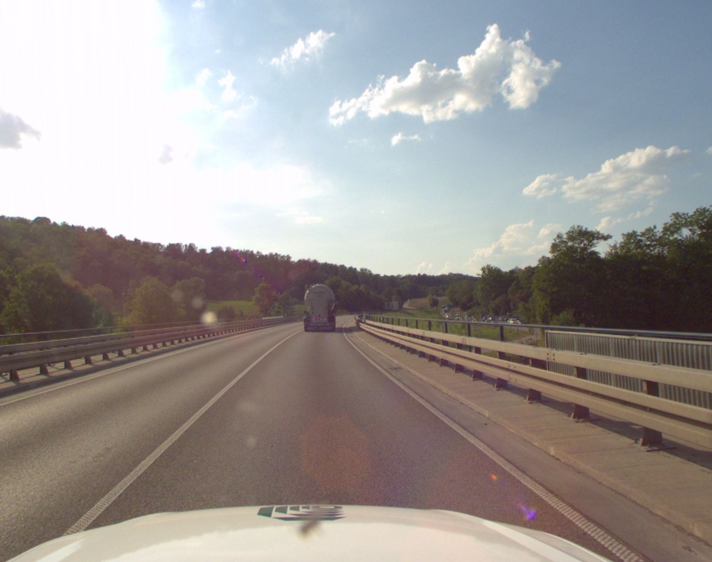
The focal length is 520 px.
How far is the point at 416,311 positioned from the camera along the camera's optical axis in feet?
71.8

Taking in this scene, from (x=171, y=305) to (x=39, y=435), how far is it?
7052 centimetres

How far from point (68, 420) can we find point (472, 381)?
661cm

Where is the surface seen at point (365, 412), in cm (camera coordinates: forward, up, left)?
(713, -180, -10)

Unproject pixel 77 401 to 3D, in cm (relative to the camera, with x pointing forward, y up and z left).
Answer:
(780, -192, 452)

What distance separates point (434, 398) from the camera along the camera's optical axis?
8.33 metres

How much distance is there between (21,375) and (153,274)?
231 feet

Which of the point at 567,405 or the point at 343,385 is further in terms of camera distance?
the point at 343,385

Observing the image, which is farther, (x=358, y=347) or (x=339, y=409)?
(x=358, y=347)

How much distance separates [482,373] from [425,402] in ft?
7.96

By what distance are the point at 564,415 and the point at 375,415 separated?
89.9 inches

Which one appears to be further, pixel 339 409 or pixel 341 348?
pixel 341 348

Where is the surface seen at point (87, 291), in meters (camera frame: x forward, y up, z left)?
(50.47, -1.07, 27.77)

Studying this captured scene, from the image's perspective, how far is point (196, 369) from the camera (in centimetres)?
1243

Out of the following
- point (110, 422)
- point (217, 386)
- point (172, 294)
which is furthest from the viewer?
point (172, 294)

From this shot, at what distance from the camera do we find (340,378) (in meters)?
10.7

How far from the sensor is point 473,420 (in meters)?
6.80

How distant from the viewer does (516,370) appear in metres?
7.95

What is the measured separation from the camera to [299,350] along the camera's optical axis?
18.1 metres

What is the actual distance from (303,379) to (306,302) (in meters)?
30.5

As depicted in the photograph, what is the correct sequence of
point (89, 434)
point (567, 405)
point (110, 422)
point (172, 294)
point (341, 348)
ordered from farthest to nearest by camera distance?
point (172, 294)
point (341, 348)
point (567, 405)
point (110, 422)
point (89, 434)

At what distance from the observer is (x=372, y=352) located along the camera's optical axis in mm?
17390

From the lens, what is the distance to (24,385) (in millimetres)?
9629
